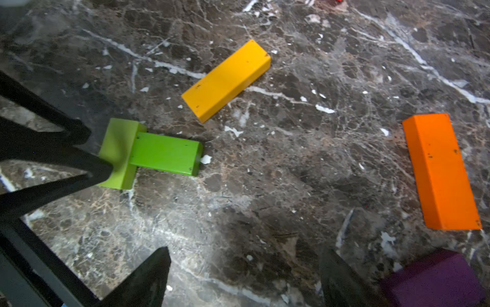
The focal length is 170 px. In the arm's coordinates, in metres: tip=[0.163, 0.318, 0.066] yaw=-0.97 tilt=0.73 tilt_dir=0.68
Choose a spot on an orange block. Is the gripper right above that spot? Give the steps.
Orange block: at (424, 130)
Where the gripper would land: (248, 238)
Offset right in the image ≈ 0.151 m
Offset up in the image ≈ 0.084 m
Image right, in the arm's axes = (cos(yaw), sin(yaw)) = (cos(-0.97), sin(-0.97)) = (0.565, -0.825)
Image up, in the arm's axes = (-sin(yaw), cos(yaw)) = (0.825, 0.565)
Move = offset right × image right + offset up × image up = 0.151 × (0.565, -0.825) + 0.084 × (0.825, 0.565) = (0.155, -0.077) m
New position = tip + move = (0.163, 0.318) + (0.155, -0.077) = (0.318, 0.241) m
Length of the move = √(0.155² + (-0.077)²) = 0.173 m
Lined up (within 0.02 m)? 0.173 ≥ 0.02, so no
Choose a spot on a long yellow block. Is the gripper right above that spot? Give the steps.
Long yellow block: at (218, 87)
Where the gripper would land: (248, 238)
Offset right in the image ≈ -0.027 m
Offset up in the image ≈ 0.127 m
Image right, in the arm's axes = (cos(yaw), sin(yaw)) = (cos(-0.97), sin(-0.97)) = (0.565, -0.825)
Image up, in the arm's axes = (-sin(yaw), cos(yaw)) = (0.825, 0.565)
Move = offset right × image right + offset up × image up = -0.027 × (0.565, -0.825) + 0.127 × (0.825, 0.565) = (0.090, 0.094) m
New position = tip + move = (0.163, 0.318) + (0.090, 0.094) = (0.253, 0.412) m
Length of the move = √(0.090² + 0.094²) = 0.130 m
Lined up (within 0.02 m)? 0.130 ≥ 0.02, so no
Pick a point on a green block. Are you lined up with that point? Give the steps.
Green block: at (160, 152)
Where the gripper would land: (248, 238)
Offset right in the image ≈ -0.077 m
Offset up in the image ≈ 0.068 m
Image right, in the arm's axes = (cos(yaw), sin(yaw)) = (cos(-0.97), sin(-0.97)) = (0.565, -0.825)
Image up, in the arm's axes = (-sin(yaw), cos(yaw)) = (0.825, 0.565)
Move = offset right × image right + offset up × image up = -0.077 × (0.565, -0.825) + 0.068 × (0.825, 0.565) = (0.013, 0.102) m
New position = tip + move = (0.163, 0.318) + (0.013, 0.102) = (0.176, 0.420) m
Length of the move = √(0.013² + 0.102²) = 0.103 m
Lined up (within 0.02 m)? 0.103 ≥ 0.02, so no
